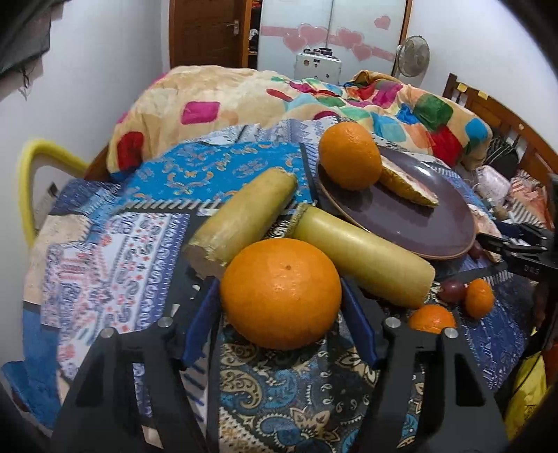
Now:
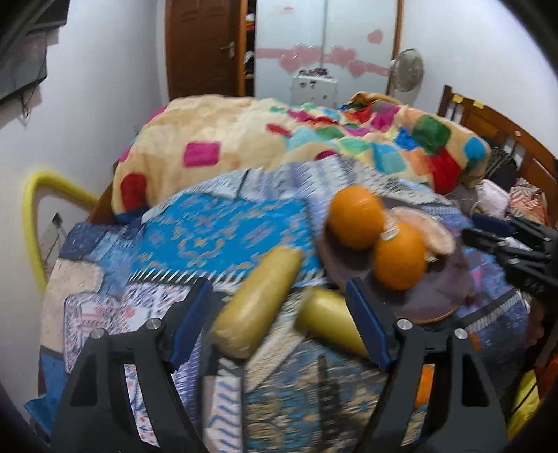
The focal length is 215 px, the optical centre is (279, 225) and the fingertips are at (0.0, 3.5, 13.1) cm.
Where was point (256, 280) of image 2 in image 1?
[243, 196]
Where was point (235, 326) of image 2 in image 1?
[214, 237]
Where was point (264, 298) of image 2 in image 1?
[249, 212]
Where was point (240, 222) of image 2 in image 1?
[233, 157]
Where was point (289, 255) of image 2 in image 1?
[281, 175]
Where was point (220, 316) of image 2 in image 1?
[199, 229]
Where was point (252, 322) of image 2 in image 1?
[234, 234]
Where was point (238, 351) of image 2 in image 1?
[216, 267]
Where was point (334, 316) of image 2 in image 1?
[328, 231]
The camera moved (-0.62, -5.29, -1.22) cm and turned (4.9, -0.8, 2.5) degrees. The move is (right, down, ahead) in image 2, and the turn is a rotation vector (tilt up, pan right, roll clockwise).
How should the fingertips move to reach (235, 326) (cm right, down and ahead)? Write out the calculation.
Same point in image 1: (214, 237)
Lens distortion: too large to triangulate
Depth by eye ≈ 13.8 cm
Right of the camera ≈ -3.2 cm
Down from the camera ≈ 7.2 cm
Offset = (right, down, depth) - fingertips = (-3.2, 7.2, 13.8) - (0.0, 3.5, 13.1) = (-3.2, 3.7, 0.7) cm
If I closed now, would that point be between the fingertips? no
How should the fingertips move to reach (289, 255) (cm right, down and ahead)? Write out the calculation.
Same point in image 1: (281, 175)
Lens distortion: small
Without the rotation = (281, 175) rotated by (-4.9, 0.8, -2.5) degrees = (282, 194)
Parallax in y = 194 - 255 = -61 px
Pixels from centre = 194 - 225 = -31 px
Depth = (focal length · move down - pixels from centre · move ahead) / parallax = (215 · (-5.29) - (-31) · (-1.22)) / (-61) = (-1137.35 - 37.82) / (-61) = -1175.17 / (-61) = 19.3 cm
Right of the camera = (x - centre x) · depth / focal length = (289 - 279) · 19.3 / 215 = 0.9 cm
Down from the camera = (y - centre y) · depth / focal length = (255 - 225) · 19.3 / 215 = 2.7 cm
Offset = (right, down, depth) - fingertips = (0.9, 2.7, 19.3) - (0.0, 3.5, 13.1) = (0.9, -0.8, 6.2) cm
If I closed now, would that point be between the fingertips? no
